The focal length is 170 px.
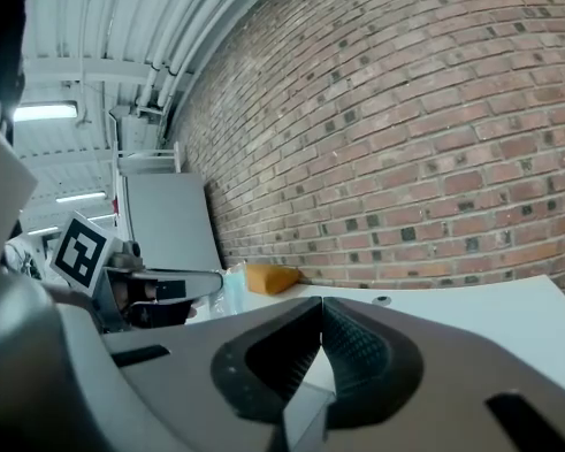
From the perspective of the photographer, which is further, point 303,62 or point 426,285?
point 303,62

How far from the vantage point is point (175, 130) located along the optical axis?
1.893 m

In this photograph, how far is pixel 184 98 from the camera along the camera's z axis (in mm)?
1598

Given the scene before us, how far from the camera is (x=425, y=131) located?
327mm

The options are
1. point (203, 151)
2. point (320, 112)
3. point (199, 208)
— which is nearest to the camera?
point (320, 112)

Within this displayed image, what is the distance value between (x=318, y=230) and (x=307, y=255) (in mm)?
130

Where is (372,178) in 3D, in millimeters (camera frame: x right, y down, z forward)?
(268, -143, 466)

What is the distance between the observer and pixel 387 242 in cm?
47.1

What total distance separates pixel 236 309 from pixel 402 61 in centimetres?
70.6

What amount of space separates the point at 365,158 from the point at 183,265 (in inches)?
44.62

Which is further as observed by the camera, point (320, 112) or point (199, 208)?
point (199, 208)

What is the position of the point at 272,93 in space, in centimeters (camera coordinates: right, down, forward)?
(-7.1, -60.2, 68.6)

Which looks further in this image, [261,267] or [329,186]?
[261,267]

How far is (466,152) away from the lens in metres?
0.263

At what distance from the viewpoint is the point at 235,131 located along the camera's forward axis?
0.933 m

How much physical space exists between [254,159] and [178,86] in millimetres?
1854

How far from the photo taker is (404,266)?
44.4cm

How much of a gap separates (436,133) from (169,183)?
1343mm

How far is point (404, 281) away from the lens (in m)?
0.450

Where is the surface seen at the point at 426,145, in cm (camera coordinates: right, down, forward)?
(37.5, -21.6, 33.5)

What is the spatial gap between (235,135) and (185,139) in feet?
3.381

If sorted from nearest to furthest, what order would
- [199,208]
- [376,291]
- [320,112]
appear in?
[376,291] → [320,112] → [199,208]

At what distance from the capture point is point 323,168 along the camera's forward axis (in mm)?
579
